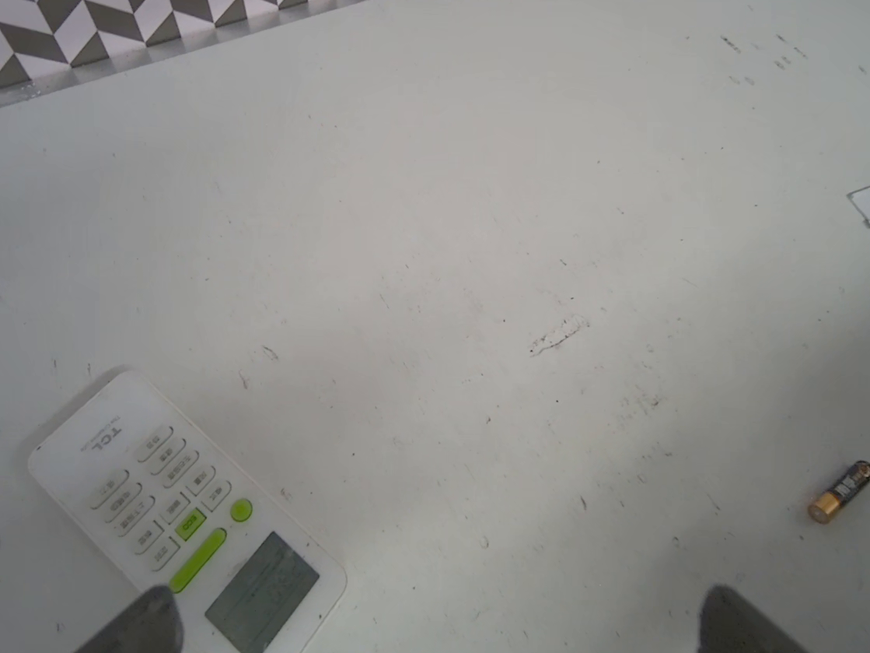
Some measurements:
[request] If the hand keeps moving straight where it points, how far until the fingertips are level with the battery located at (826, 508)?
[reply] 0.127 metres.
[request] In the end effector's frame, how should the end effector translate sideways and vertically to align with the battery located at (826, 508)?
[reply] Right 0.199 metres / down 0.109 metres.
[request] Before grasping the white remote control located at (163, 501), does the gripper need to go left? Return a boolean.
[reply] True
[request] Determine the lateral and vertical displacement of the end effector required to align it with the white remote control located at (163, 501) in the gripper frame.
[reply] Left 0.111 metres / down 0.082 metres.
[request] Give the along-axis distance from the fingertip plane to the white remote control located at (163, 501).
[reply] 0.106 metres.
